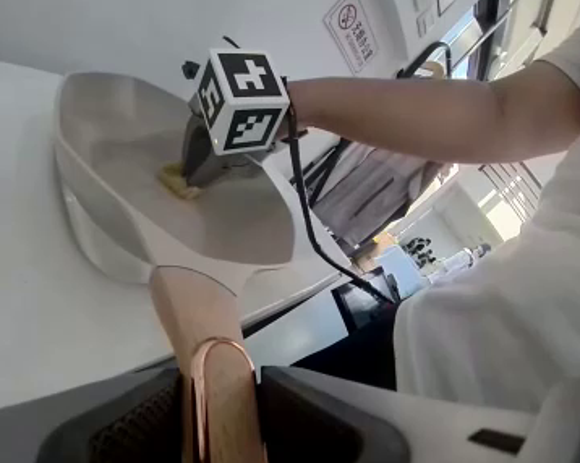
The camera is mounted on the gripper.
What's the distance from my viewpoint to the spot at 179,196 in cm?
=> 31.3cm
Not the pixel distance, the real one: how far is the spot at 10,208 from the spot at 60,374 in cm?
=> 12.7cm
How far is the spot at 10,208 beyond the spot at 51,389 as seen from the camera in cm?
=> 2.9cm
